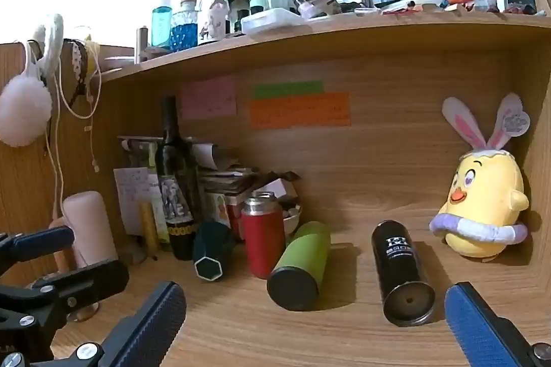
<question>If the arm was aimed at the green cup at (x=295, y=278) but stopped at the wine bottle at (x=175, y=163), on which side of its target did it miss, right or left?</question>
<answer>left</answer>
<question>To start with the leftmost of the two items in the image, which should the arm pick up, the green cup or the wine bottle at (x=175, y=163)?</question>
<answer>the wine bottle</answer>
